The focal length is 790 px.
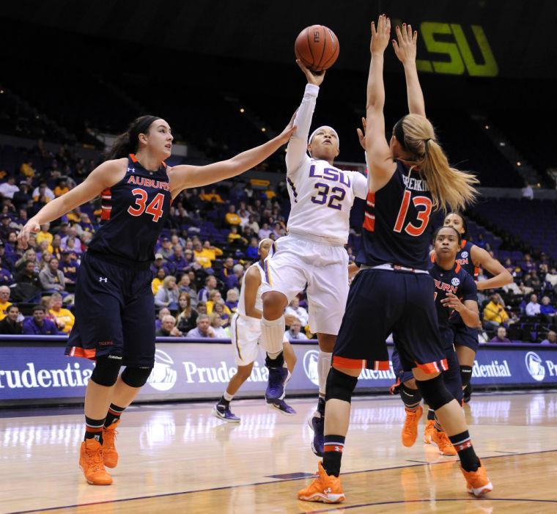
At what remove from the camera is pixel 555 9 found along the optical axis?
23453mm

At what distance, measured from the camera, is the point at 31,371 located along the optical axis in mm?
8984

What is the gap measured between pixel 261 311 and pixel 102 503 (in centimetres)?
425

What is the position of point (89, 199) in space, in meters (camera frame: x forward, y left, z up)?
(4.77, 1.15, 0.35)

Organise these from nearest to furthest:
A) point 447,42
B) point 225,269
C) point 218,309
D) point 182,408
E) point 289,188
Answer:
point 289,188 < point 182,408 < point 218,309 < point 225,269 < point 447,42

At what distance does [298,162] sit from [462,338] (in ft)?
8.01

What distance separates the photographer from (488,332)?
1645 centimetres

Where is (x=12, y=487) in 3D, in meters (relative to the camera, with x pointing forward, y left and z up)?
(4.46, 1.51, -1.31)

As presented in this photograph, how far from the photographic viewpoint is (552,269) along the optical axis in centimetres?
2353

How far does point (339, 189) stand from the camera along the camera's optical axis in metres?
5.75

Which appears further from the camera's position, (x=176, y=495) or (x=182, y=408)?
(x=182, y=408)

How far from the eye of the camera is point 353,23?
23078mm

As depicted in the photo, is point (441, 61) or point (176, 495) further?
point (441, 61)

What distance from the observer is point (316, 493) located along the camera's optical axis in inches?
162

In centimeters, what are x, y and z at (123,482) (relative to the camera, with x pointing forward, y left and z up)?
(467, 92, -134)

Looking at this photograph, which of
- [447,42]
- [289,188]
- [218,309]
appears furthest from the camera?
[447,42]

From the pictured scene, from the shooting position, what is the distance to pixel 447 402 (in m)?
4.41

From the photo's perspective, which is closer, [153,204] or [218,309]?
[153,204]

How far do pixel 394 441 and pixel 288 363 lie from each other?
7.49 ft

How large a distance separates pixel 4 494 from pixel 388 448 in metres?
3.26

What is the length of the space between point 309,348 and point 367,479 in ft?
22.8

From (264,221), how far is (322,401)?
14.9 metres

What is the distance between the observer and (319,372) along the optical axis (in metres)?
5.84
